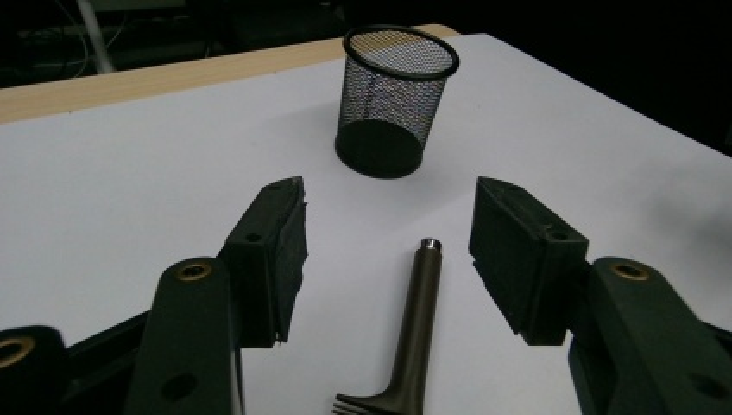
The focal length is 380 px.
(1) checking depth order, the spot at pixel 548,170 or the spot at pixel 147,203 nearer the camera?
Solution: The spot at pixel 147,203
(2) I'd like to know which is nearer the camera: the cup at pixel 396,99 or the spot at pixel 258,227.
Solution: The spot at pixel 258,227
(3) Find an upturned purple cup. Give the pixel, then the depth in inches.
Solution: Upturned purple cup not found
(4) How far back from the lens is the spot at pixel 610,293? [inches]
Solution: 2.6 inches
